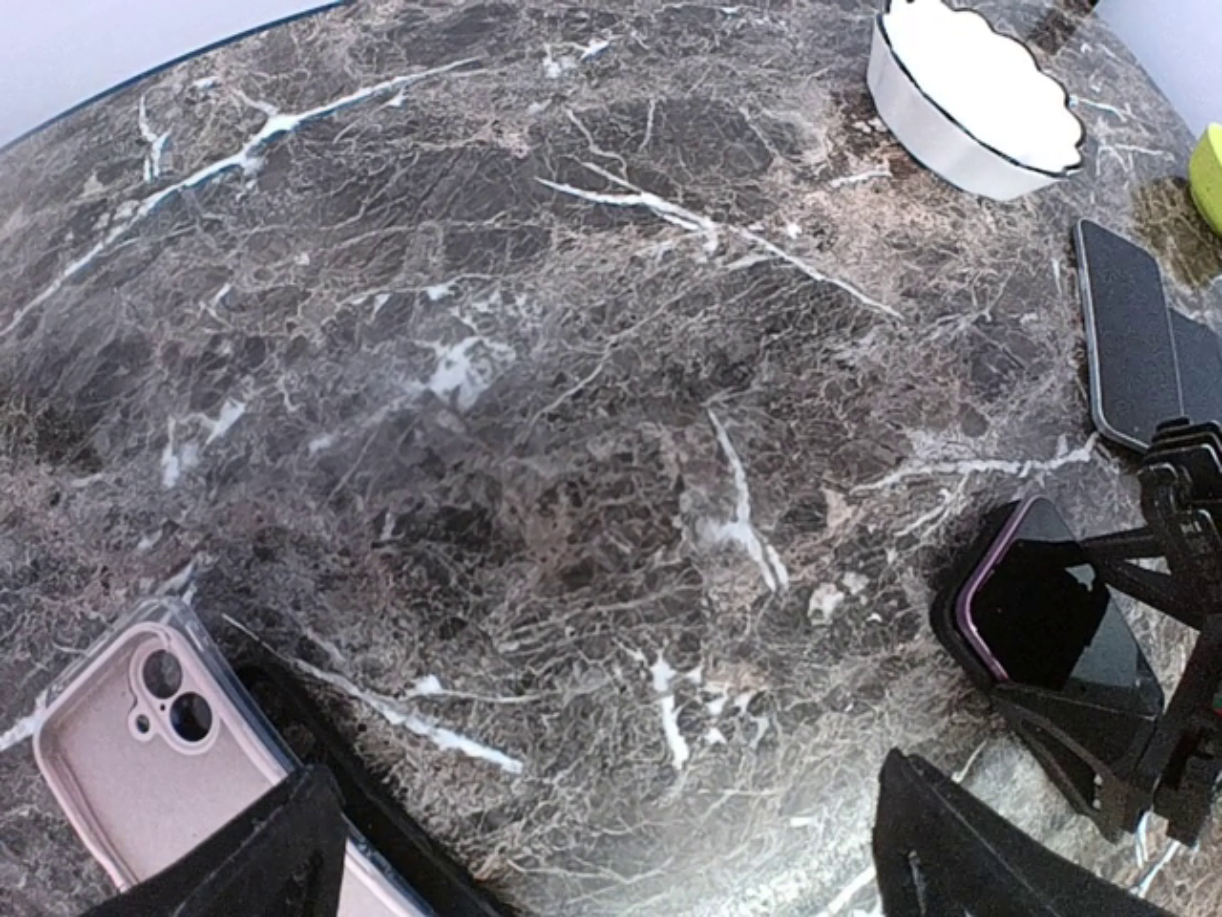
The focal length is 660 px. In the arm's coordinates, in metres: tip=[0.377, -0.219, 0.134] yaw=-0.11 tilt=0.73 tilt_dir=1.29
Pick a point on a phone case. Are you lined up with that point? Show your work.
Phone case: at (155, 749)
Spot straight below the gripper: (557, 729)
Offset right in the image: about -0.132 m
Offset up in the image: about -0.014 m
Image right, in the arm's axes = (cos(yaw), sin(yaw)) = (cos(-0.11), sin(-0.11)) = (0.994, -0.110)
Image up, in the arm's axes = (-sin(yaw), cos(yaw)) = (0.110, 0.994)
Move = offset right * image right + offset up * image up = -0.132 * (0.994, -0.110) + (-0.014) * (0.110, 0.994) = (-0.133, 0.001) m
New position = tip + move = (0.377, -0.219) + (-0.133, 0.001) = (0.244, -0.218) m
Length of the move = sqrt((-0.133)^2 + 0.001^2) = 0.133 m
Lined up (within 0.02 m)? 0.133 >= 0.02, so no
